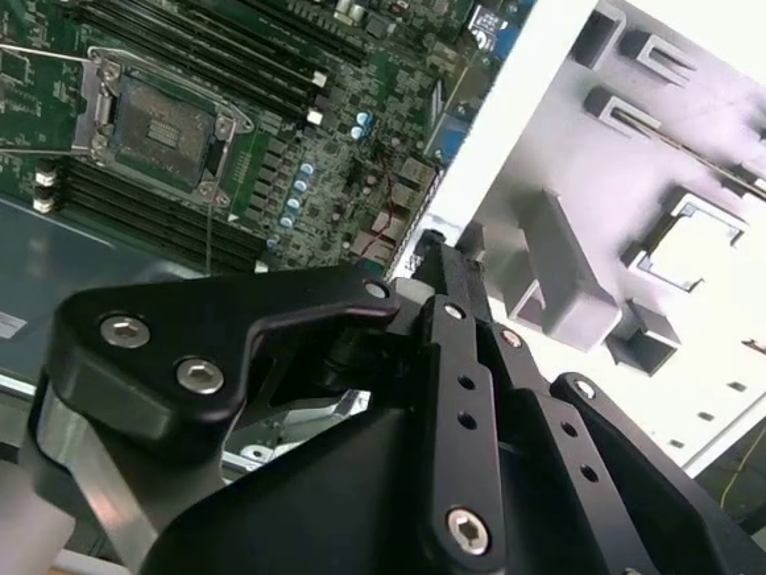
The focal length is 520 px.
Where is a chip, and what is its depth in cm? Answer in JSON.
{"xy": [161, 139], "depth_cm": 33.3}
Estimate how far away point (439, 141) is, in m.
0.219
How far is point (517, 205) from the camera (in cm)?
36.2
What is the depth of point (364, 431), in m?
0.082
